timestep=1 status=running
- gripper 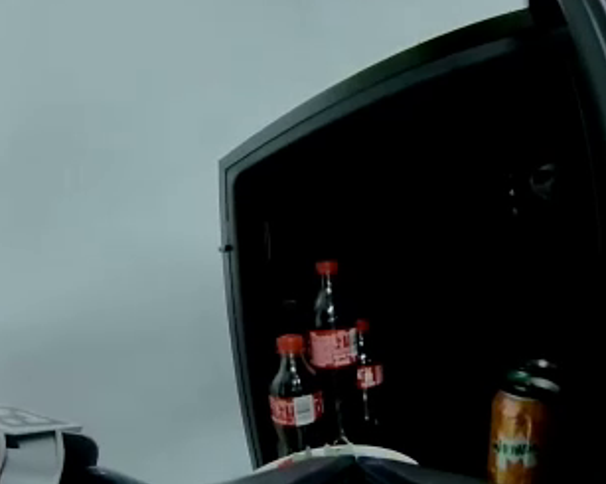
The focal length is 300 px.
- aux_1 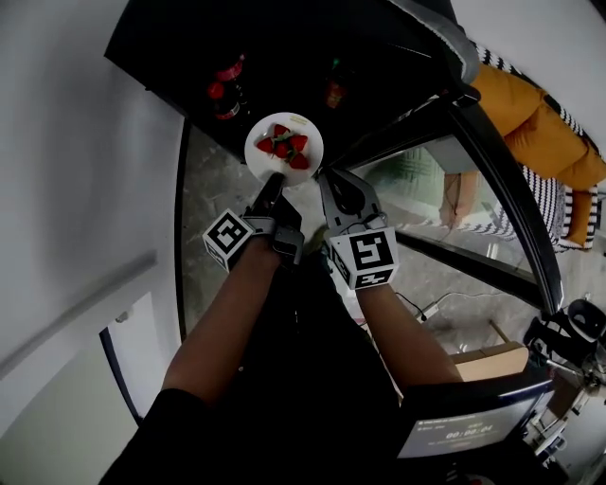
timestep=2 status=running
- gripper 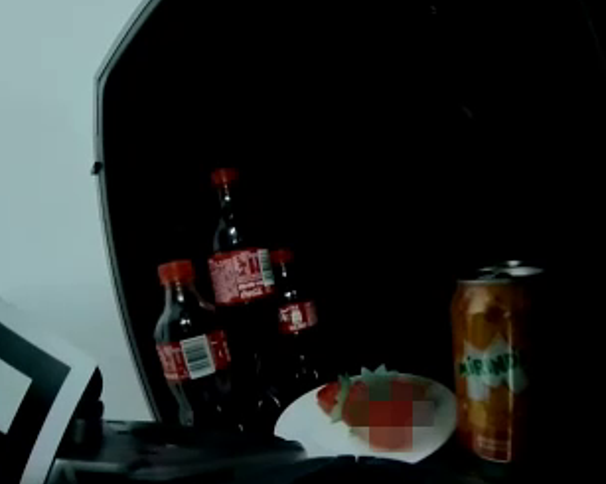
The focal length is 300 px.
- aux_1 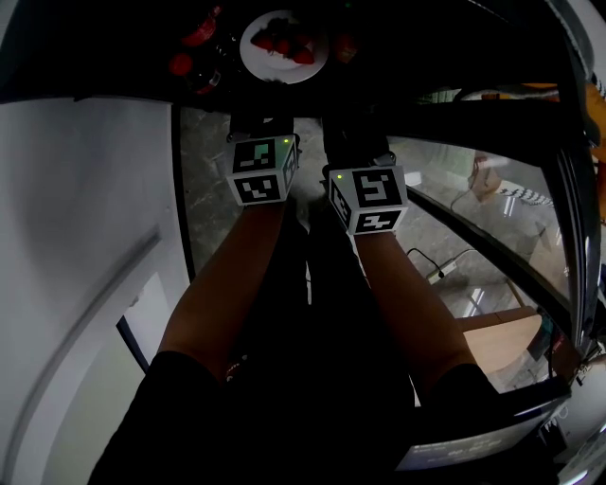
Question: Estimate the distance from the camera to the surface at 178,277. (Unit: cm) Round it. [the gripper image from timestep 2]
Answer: 24

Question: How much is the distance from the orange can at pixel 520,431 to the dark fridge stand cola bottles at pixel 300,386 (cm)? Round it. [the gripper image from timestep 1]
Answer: 21

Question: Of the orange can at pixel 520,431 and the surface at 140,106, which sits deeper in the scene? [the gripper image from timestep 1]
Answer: surface at 140,106

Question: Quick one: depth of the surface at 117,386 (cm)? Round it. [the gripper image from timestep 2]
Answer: 43

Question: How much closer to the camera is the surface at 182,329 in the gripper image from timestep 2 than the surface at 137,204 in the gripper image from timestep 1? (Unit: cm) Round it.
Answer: 38

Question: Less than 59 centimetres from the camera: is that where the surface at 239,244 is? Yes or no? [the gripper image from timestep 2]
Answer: yes

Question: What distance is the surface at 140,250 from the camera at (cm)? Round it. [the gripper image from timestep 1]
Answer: 59

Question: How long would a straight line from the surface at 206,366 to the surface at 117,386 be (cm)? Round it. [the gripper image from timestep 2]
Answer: 35

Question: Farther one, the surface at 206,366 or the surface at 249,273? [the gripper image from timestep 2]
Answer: surface at 249,273

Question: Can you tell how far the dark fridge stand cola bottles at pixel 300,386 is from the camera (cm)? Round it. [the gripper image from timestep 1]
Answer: 29

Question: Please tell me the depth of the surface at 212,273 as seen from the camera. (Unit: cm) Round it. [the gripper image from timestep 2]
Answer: 28

